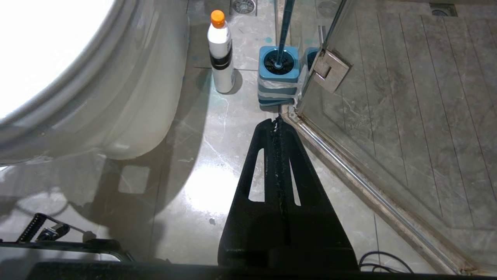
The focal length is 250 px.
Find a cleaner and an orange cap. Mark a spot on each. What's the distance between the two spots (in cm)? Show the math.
Cleaner: pixel (218, 33), depth ≈ 57.0 cm
Orange cap: pixel (216, 14), depth ≈ 54.5 cm
Difference across the image ≈ 3.1 cm
Depth difference = 57.0 − 54.5 = 2.5 cm
Straight-line distance = √(difference across the image² + depth difference²) = √(3.1² + 2.5²) = 4.0 cm
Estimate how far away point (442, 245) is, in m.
0.600
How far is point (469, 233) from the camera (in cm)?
50.7
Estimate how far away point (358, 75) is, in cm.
42.8
